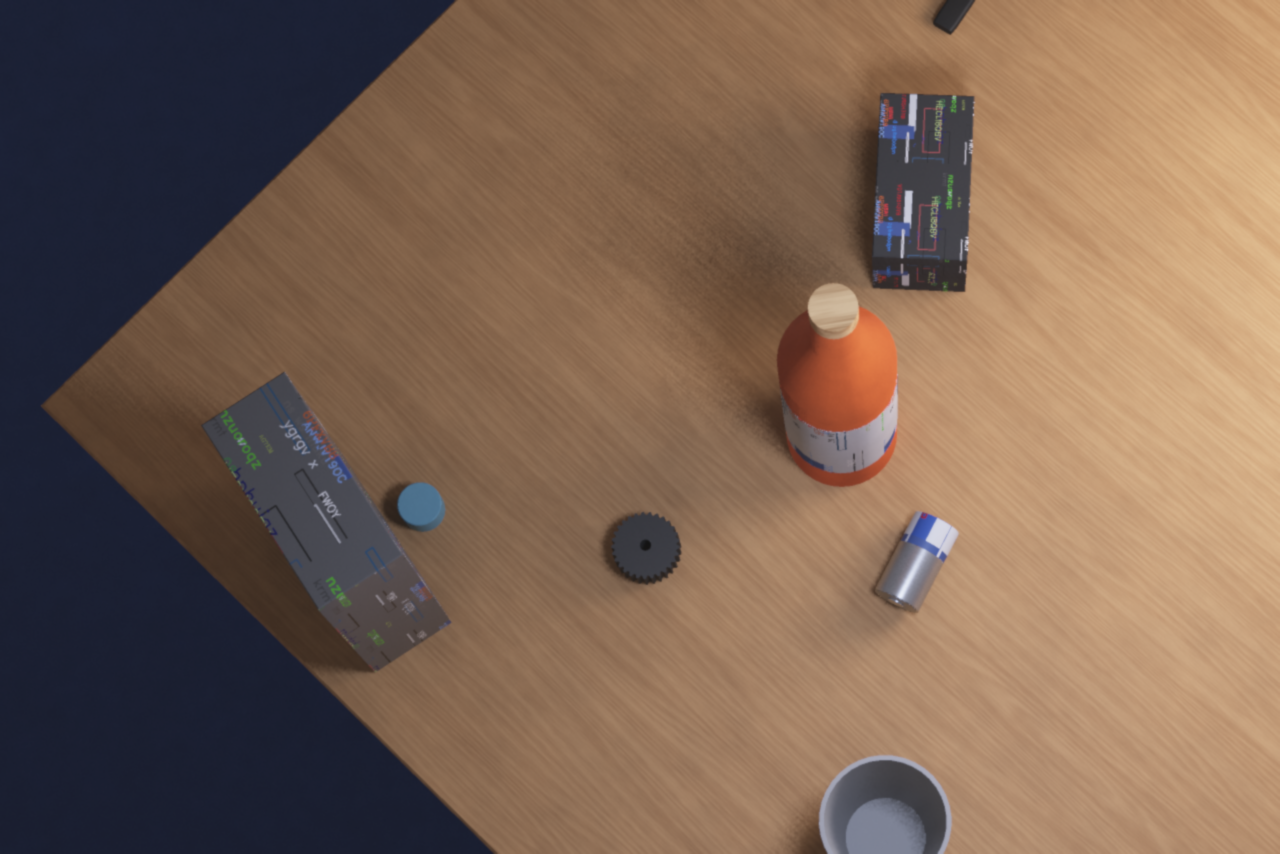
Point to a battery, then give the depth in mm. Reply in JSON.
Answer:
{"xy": [916, 562], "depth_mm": 2099}

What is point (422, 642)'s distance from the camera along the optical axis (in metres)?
2.146

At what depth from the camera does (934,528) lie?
210.4 centimetres

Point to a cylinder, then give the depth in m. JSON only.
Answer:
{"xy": [421, 507], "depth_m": 2.148}

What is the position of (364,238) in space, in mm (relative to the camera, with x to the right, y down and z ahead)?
(-195, -134, 2223)

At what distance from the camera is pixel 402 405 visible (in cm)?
219.0

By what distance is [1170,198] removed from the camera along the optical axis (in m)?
2.183

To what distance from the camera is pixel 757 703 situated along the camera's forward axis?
2117 millimetres

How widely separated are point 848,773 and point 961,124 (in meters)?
0.452

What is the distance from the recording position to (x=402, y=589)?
2002 millimetres

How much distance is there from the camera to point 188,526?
218.0 centimetres

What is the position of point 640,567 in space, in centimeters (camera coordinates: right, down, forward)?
(0.0, 9.5, 212.6)

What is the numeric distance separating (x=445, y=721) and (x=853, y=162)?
1.592ft

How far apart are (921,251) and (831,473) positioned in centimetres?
16.1

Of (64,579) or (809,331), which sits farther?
(64,579)

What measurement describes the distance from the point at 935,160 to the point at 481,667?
463mm

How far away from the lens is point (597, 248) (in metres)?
2.207

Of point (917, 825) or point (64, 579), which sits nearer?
point (917, 825)

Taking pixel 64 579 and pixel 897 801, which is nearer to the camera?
pixel 897 801
